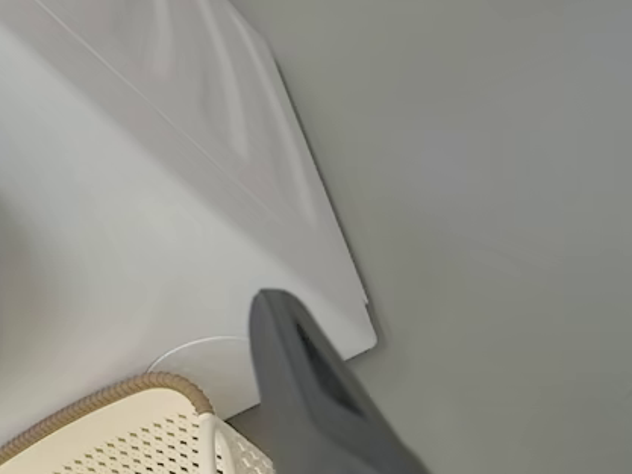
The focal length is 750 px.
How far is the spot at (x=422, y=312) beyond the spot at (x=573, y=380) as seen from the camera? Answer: About 83 millimeters.
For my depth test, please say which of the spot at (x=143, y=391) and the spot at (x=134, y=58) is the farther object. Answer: The spot at (x=143, y=391).
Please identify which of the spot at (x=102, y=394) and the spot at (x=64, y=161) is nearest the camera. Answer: The spot at (x=64, y=161).
